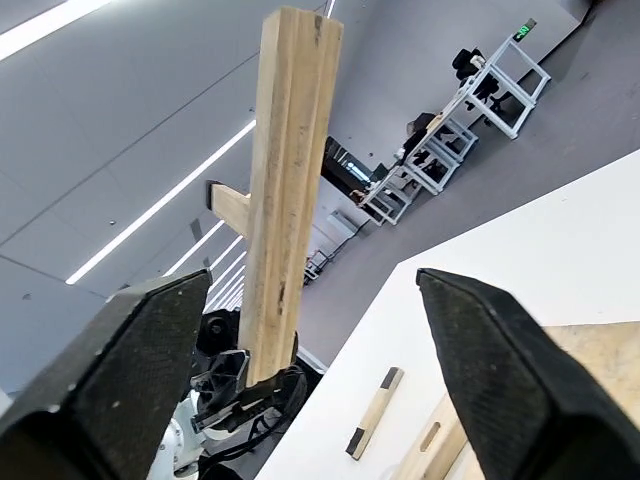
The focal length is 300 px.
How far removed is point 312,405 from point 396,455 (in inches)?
14.15

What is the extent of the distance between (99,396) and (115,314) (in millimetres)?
17

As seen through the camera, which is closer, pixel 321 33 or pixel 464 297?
pixel 464 297

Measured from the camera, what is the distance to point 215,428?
0.814 ft

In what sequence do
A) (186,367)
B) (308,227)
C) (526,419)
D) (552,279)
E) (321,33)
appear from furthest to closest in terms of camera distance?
(552,279), (308,227), (321,33), (186,367), (526,419)

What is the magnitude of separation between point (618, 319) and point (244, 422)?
1.004ft

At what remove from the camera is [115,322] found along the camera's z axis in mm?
62

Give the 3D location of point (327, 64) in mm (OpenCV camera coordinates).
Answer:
(5, -92, 143)

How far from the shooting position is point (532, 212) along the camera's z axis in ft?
1.473

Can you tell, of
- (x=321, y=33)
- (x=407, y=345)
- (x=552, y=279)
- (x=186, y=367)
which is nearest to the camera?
(x=186, y=367)

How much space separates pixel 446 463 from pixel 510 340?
0.281 metres

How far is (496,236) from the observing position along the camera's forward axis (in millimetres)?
492

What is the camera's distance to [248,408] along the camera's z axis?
244mm

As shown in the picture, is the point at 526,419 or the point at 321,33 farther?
the point at 321,33

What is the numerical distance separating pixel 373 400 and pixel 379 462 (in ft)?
0.291

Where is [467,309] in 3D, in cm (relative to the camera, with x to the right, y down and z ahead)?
(3.5, 1.2, 7.1)

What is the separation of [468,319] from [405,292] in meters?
0.604

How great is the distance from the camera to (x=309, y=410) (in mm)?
669

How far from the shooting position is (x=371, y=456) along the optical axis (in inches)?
15.00

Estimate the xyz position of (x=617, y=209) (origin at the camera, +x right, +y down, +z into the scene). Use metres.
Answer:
(0.312, -0.052, 0.312)

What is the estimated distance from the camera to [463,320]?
73 mm

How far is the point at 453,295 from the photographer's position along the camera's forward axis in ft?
0.255

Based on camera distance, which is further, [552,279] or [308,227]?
[552,279]
